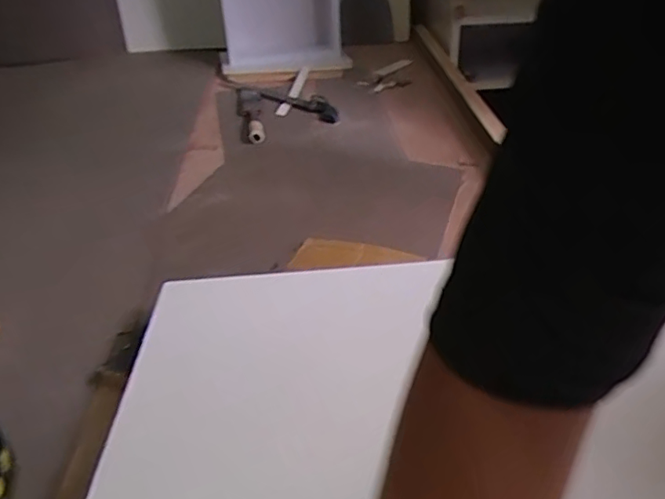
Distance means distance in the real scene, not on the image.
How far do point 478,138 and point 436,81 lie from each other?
22.5 centimetres

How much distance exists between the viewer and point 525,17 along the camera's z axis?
154.3 cm

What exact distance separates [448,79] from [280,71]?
0.422 m

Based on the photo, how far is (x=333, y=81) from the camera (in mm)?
1342

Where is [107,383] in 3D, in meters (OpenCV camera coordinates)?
(-0.242, 0.145, 0.640)

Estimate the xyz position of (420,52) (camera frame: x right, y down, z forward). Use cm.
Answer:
(23.6, -52.4, 150.7)

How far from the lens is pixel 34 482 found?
548 mm

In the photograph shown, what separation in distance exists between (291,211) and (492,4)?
3.233ft

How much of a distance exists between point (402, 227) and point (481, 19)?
740 millimetres

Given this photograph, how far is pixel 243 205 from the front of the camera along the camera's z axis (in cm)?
93.8

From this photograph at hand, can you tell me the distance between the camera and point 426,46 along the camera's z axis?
1.524m

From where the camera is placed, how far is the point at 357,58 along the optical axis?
4.811ft

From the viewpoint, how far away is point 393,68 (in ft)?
4.766

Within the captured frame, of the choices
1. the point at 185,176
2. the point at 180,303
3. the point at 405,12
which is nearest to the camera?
the point at 180,303

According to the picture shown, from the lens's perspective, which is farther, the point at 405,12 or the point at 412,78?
the point at 405,12

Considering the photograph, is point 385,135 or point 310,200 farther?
point 385,135

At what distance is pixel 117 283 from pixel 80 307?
0.299ft

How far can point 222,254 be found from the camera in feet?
2.971

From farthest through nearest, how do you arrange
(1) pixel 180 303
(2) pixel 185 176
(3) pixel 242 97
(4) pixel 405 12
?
(4) pixel 405 12, (3) pixel 242 97, (2) pixel 185 176, (1) pixel 180 303

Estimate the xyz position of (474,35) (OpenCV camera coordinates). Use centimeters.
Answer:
(35.4, -53.0, 139.0)

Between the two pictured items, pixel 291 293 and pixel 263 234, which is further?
pixel 263 234

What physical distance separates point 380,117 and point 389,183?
0.324 meters

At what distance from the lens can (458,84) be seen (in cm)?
141.2
